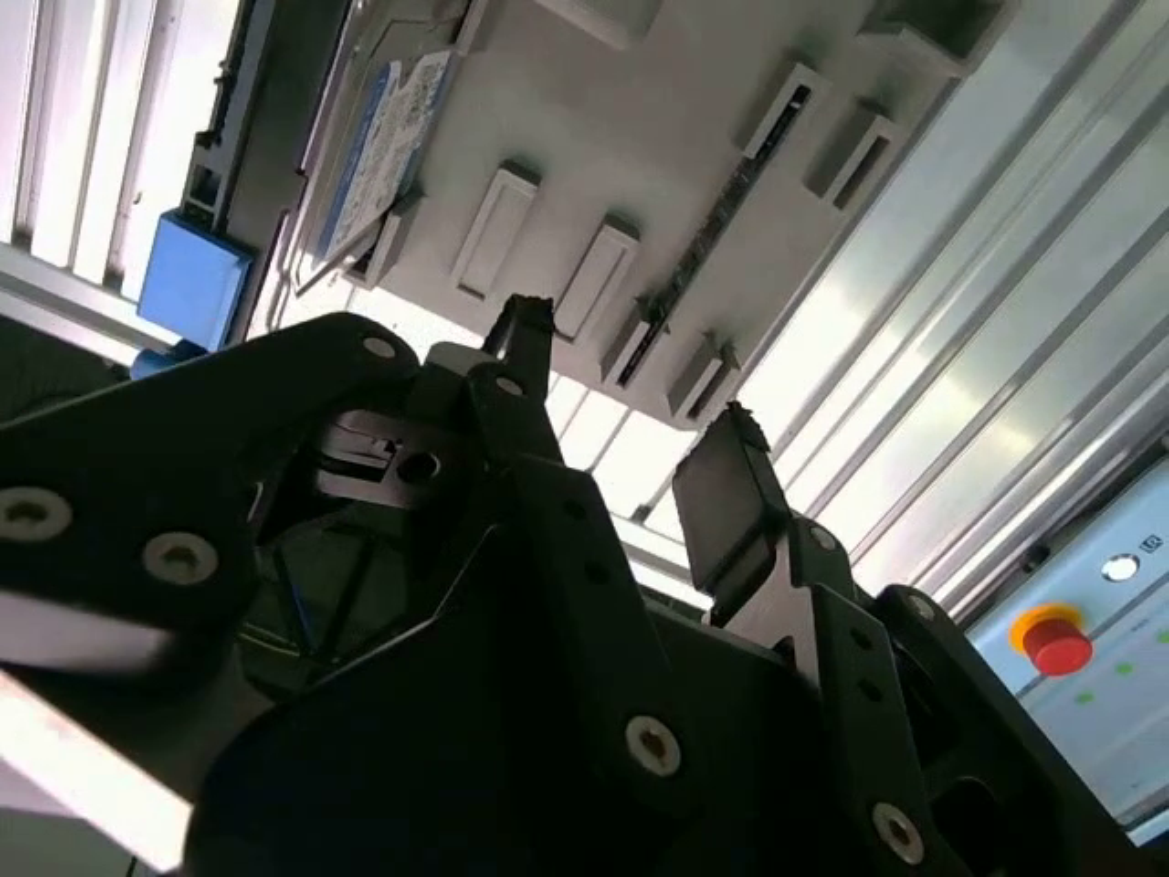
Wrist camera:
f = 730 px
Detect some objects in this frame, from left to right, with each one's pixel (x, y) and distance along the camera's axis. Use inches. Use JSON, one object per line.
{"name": "blue plastic block", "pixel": [194, 282], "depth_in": 6.4}
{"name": "red emergency stop button", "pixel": [1056, 647], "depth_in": 14.4}
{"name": "blue control panel", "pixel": [1109, 718], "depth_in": 16.6}

